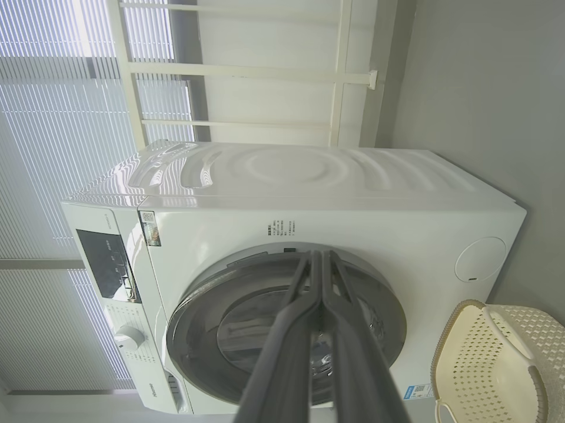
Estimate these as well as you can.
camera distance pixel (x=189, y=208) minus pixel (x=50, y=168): -113.1 cm
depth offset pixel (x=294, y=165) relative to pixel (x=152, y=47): -61.1 cm
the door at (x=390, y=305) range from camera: 50.6 cm
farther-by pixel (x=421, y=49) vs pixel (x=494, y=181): 36.8 cm
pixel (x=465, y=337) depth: 54.0 cm
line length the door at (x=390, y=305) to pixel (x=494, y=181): 38.3 cm
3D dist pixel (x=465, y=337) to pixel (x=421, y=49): 93.2 cm
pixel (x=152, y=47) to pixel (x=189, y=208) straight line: 114.8 cm
